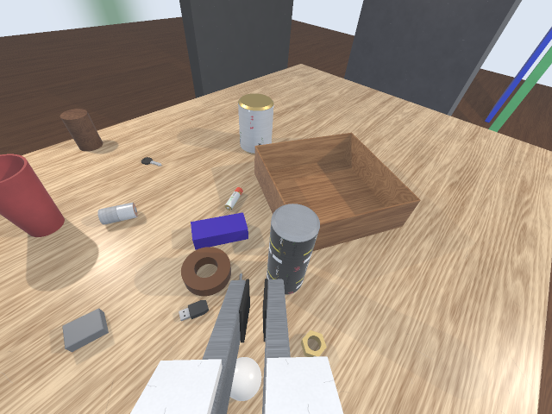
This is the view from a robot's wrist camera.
**Question:** Of the nut near (319, 341) and the can near (291, 244), which is a longer way from the camera?
**Answer:** the nut

**Question:** Give the depth of pixel (220, 264) relative to the camera.
**Answer:** Its depth is about 348 mm.

**Question:** which is nearer, the bulb near (246, 379) or the plug near (194, 310)
**Answer:** Closer: the bulb

**Question:** What's the range from the camera to pixel (420, 1)?
**Answer:** 1055 mm.

**Question:** Tell me how far into the scene the block near (219, 230) sits, measured from the camera.
**Answer:** Approximately 380 mm.

**Question:** Distance of the battery near (234, 198) from the lens?
**Answer:** Close to 446 mm.

**Question:** Tell me how far into the scene pixel (341, 388) sits, measured from the camera.
**Answer:** 275 mm, roughly.

